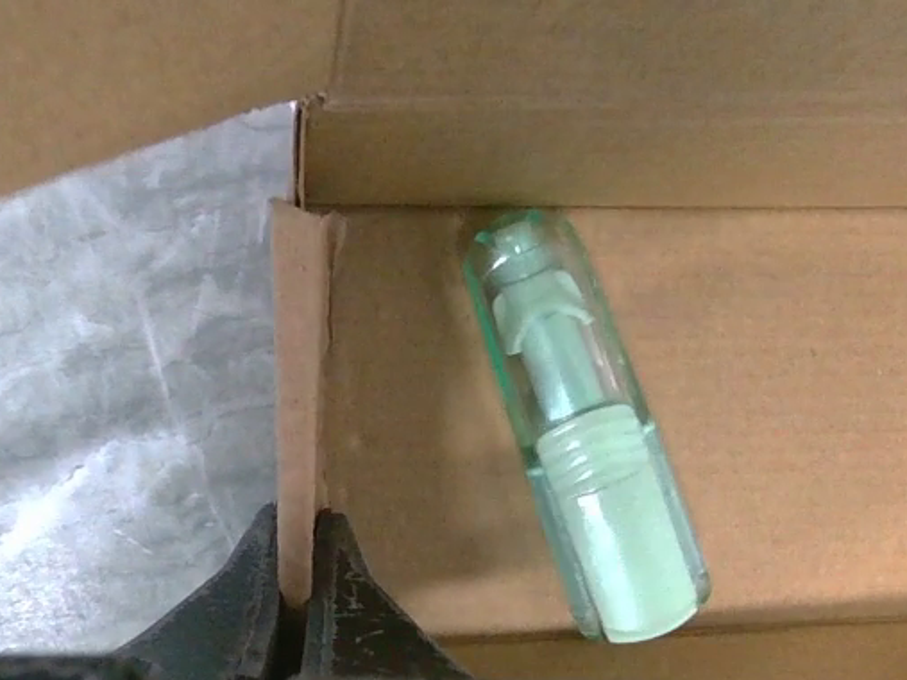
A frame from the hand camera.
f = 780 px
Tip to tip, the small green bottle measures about 8.3 cm.
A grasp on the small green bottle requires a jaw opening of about 2.3 cm.
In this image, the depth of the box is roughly 12.1 cm.
